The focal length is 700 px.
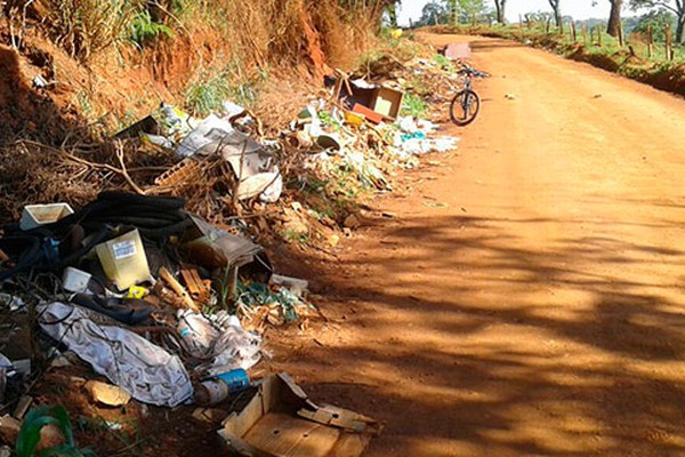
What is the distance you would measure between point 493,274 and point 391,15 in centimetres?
1888

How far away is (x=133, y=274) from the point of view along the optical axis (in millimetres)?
4719

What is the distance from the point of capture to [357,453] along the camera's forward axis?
11.1 ft

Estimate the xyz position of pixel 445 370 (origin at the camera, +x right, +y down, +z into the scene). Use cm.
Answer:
(63, 87, 429)

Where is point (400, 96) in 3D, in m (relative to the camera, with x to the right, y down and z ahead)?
(0.99, -2.25, 11.95)

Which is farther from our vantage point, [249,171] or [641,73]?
[641,73]

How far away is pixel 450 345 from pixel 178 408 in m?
1.84

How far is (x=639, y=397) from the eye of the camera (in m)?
3.87

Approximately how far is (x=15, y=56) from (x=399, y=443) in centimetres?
560

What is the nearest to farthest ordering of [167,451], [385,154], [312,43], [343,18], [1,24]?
[167,451] < [1,24] < [385,154] < [312,43] < [343,18]

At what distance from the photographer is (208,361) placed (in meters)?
4.19

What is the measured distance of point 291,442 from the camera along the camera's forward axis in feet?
11.1

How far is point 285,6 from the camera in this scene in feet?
41.2

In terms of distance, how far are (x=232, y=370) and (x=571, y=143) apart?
8.49 metres

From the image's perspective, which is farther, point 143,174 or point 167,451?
point 143,174

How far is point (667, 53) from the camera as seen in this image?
20688 mm

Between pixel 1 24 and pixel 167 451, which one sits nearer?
pixel 167 451

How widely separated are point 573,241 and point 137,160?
4.11m

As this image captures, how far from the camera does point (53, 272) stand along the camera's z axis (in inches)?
176

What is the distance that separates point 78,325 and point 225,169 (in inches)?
108

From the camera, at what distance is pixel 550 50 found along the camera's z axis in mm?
29922

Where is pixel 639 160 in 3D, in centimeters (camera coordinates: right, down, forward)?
(410, -94, 964)

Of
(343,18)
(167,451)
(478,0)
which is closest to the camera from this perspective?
(167,451)
